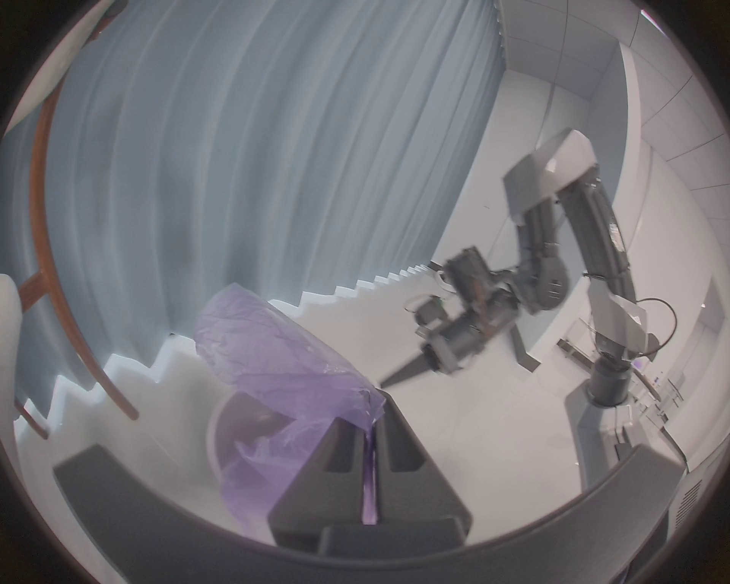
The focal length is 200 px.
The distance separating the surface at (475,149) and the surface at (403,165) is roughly 53.8 inches.
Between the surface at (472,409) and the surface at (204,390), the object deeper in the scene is the surface at (472,409).
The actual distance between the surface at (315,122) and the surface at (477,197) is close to 75.1 inches.
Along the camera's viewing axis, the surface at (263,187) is 17.3 inches out.
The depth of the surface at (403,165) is 32.9 inches.
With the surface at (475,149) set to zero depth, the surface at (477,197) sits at 10.0 inches.
